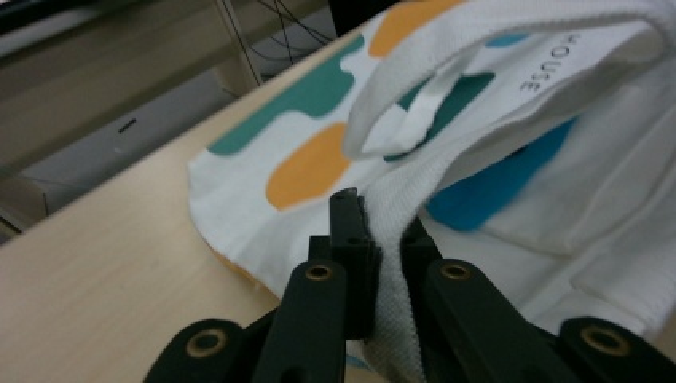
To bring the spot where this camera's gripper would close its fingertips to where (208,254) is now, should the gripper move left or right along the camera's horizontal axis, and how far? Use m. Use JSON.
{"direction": "left", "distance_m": 0.131}

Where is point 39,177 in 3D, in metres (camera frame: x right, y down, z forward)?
(-1.690, -0.078, 1.939)

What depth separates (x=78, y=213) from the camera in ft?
1.367

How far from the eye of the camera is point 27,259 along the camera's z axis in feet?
1.224

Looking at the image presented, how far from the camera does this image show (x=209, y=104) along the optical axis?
2.209m

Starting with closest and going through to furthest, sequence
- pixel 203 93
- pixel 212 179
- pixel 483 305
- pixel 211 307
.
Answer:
1. pixel 483 305
2. pixel 211 307
3. pixel 212 179
4. pixel 203 93

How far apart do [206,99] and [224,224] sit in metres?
2.179

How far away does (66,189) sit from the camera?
182.4 cm

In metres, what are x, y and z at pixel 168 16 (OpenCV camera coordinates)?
(-0.706, -0.726, 1.426)

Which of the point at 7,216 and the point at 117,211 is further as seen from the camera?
the point at 7,216

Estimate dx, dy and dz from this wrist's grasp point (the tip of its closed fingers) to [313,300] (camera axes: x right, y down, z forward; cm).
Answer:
(-1.4, 1.2, -5.1)

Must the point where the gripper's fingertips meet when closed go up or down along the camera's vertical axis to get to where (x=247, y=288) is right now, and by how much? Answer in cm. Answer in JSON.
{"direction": "down", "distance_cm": 7.2}

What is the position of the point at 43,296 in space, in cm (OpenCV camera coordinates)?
(-28.2, 10.0, 32.9)

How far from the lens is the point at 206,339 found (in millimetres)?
58

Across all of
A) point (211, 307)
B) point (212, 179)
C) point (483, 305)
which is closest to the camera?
point (483, 305)

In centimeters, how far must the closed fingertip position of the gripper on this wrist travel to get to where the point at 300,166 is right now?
25.0

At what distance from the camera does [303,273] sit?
71 millimetres

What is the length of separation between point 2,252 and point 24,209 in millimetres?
1471

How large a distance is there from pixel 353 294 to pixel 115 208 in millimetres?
421

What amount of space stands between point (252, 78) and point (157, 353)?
1.759m

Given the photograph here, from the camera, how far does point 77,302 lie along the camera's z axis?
1.030ft

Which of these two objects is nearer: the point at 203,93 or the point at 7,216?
the point at 7,216

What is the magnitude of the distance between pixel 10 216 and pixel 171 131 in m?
0.876

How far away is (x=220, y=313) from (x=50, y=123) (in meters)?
1.516

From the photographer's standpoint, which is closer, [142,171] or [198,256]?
[198,256]

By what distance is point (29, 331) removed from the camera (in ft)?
0.990

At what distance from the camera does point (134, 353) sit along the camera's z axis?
263 mm
